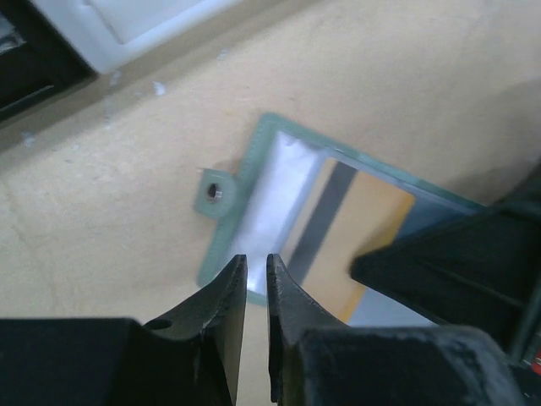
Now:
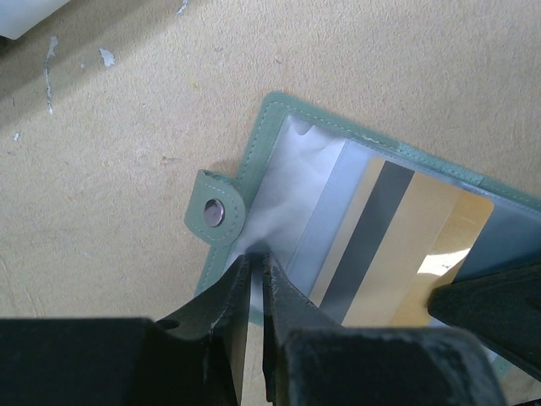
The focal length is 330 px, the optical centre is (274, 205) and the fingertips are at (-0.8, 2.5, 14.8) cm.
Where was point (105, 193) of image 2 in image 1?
[147, 196]
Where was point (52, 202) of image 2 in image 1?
[100, 203]
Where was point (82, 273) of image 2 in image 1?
[119, 264]
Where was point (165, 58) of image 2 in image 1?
[205, 91]
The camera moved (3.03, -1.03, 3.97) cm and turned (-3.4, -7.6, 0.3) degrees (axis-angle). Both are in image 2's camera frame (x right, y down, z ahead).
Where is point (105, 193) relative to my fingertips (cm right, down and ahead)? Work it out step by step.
In image 1: (147, 196)
Lens distortion: small
With the camera's turn undone = (147, 196) rotated by (3.4, 7.6, -0.3) degrees = (195, 178)
Disparity in x = 195 - 105 = 90 px
Pixels from centre = 195 - 274 = -79 px
Depth = (focal length * move right - pixels from centre * move ahead) / disparity = (330 * 3.03 - (-79) * 3.97) / 90 = (999.9 - (-313.63)) / 90 = 1313.53 / 90 = 14.6 cm
Right of the camera = (x - centre x) * depth / focal length = (105 - 274) * 14.6 / 330 = -7.5 cm
Down from the camera = (y - centre y) * depth / focal length = (193 - 205) * 14.6 / 330 = -0.5 cm
Offset = (right, down, depth) - fingertips = (-7.5, -0.5, 14.6) - (-0.8, 2.5, 14.8) = (-6.7, -3.0, -0.2) cm
Would closing now pinch that exact spot? no
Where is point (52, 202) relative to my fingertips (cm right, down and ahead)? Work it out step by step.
In image 1: (100, 203)
Lens distortion: small
With the camera's turn undone = (100, 203) rotated by (3.4, 7.6, -0.3) degrees = (152, 185)
Disparity in x = 152 - 52 = 100 px
Pixels from centre = 152 - 274 = -122 px
Depth = (focal length * move right - pixels from centre * move ahead) / disparity = (330 * 3.03 - (-122) * 3.97) / 100 = (999.9 - (-484.34)) / 100 = 1484.24 / 100 = 14.8 cm
Right of the camera ~ -10.1 cm
Down from the camera ~ -0.2 cm
Offset = (right, down, depth) - fingertips = (-10.1, -0.2, 14.8) - (-0.8, 2.5, 14.8) = (-9.3, -2.7, 0.0) cm
Would closing now pinch that exact spot? no
